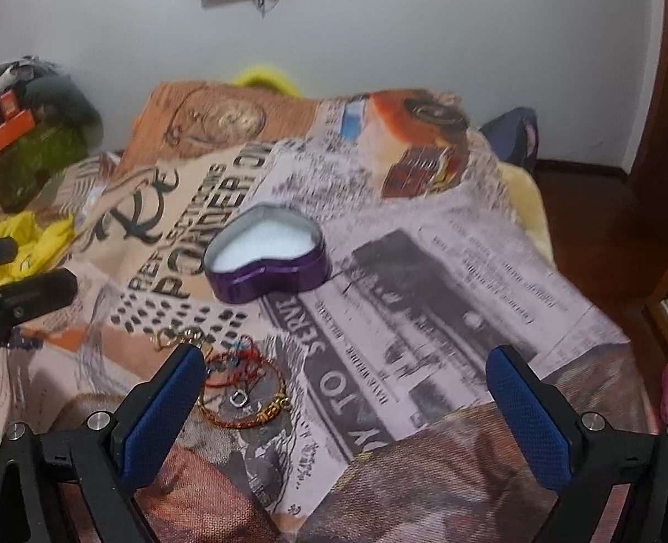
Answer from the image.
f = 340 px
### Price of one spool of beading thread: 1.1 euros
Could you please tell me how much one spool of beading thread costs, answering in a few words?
1.1 euros

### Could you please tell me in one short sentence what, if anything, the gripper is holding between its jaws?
The gripper is open and isn't holding anything.

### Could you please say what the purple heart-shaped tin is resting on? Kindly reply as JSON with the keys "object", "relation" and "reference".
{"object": "purple heart-shaped tin", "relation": "on", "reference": "printed bed cover"}

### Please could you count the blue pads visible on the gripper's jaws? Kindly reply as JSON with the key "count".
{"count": 2}

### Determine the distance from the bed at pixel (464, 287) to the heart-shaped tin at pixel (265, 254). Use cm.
around 16.0 centimetres

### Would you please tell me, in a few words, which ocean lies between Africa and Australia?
The Indian Ocean

